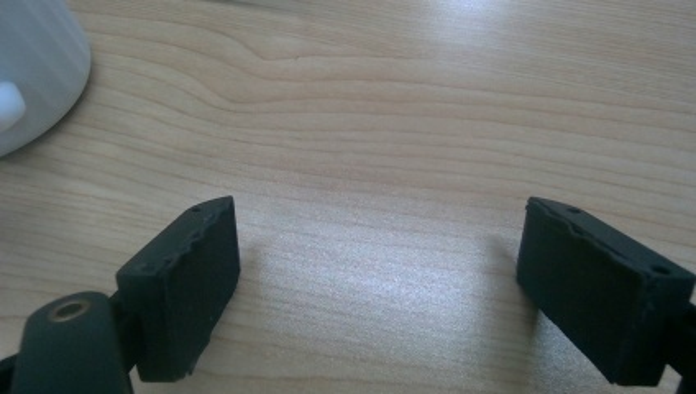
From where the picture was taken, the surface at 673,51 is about 14.8 cm away.
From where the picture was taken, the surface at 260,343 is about 9.6 cm away.
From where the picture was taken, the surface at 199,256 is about 7.2 cm away.
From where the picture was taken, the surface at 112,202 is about 11.5 cm away.
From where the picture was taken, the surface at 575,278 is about 7.0 cm away.
